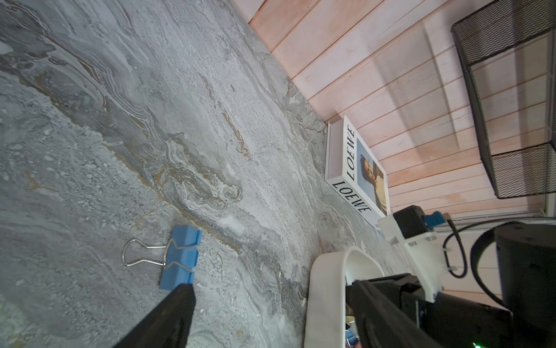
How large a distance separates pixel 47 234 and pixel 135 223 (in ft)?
0.162

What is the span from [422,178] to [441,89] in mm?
282

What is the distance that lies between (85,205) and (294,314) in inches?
10.20

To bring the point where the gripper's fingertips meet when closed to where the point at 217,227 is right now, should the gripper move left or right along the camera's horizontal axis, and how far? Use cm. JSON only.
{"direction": "left", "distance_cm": 6.2}

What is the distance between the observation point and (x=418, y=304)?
19.6cm

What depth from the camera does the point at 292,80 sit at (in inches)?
17.92

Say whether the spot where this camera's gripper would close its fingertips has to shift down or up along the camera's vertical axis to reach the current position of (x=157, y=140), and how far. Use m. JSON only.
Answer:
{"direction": "up", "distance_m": 0.085}

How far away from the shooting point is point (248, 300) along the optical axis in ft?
0.727

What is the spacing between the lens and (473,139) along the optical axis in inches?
18.72

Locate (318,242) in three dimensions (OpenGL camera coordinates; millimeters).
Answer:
(80, -105, -341)

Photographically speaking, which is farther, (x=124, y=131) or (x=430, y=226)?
(x=430, y=226)

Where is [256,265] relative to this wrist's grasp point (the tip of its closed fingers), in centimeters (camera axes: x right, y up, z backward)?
(-2.1, -5.0, -14.5)

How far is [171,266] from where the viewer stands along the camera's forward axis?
0.164 m

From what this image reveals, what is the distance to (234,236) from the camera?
229 mm

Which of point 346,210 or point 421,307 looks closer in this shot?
point 421,307

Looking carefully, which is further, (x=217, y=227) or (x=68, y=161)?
(x=217, y=227)

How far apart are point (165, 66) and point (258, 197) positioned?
7.18 inches

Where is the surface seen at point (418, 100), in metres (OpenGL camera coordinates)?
(0.325, 0.162, -0.435)

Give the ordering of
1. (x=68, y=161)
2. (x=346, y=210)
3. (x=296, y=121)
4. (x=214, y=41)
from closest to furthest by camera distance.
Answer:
1. (x=68, y=161)
2. (x=214, y=41)
3. (x=296, y=121)
4. (x=346, y=210)

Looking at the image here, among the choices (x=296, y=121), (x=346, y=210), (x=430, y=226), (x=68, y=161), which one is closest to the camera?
(x=68, y=161)

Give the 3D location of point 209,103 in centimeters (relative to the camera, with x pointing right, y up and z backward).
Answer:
(-8.2, 8.9, -25.1)

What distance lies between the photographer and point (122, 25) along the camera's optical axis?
7.81 inches

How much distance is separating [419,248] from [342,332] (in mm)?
123

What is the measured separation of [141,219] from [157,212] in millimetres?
13

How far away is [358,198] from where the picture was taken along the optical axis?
1.434ft

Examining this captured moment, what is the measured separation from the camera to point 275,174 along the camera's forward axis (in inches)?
12.02

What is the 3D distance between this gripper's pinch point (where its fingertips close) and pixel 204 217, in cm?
13.6
